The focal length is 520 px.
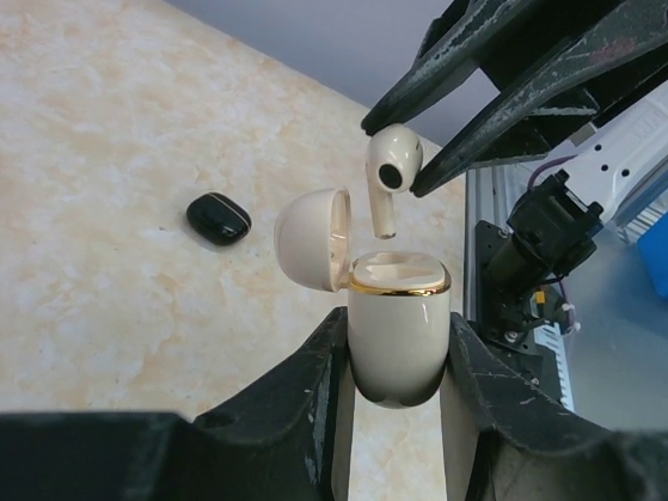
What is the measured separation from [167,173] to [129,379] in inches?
8.52

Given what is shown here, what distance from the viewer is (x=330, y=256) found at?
122 millimetres

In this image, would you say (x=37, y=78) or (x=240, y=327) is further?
(x=37, y=78)

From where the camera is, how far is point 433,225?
631 millimetres

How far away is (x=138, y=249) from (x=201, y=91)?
0.258m

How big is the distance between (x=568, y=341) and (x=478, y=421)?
57.5 centimetres

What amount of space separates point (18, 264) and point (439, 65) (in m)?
0.371

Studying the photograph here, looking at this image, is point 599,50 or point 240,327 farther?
point 240,327

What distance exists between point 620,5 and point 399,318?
9.8 cm

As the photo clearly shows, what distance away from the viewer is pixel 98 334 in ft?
1.255

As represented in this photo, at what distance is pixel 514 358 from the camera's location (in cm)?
52.2

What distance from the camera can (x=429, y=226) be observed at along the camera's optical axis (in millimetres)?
625

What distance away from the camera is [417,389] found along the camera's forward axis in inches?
4.16

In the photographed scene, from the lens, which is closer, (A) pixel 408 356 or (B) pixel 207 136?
(A) pixel 408 356

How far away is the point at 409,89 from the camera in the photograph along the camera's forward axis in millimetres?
128

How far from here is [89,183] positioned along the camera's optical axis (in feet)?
1.537

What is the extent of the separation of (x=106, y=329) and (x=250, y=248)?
5.73 inches

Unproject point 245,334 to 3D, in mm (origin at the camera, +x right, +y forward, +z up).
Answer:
(-70, 428, -68)

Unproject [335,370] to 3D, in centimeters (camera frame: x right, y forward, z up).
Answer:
(0.0, 10.2, -2.3)

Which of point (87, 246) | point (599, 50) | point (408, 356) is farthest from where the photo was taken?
point (87, 246)

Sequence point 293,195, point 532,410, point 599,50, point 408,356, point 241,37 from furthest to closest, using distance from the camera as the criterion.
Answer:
1. point 241,37
2. point 293,195
3. point 599,50
4. point 408,356
5. point 532,410

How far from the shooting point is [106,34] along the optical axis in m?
0.622

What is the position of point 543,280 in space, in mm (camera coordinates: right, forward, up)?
(230, 544, -33)
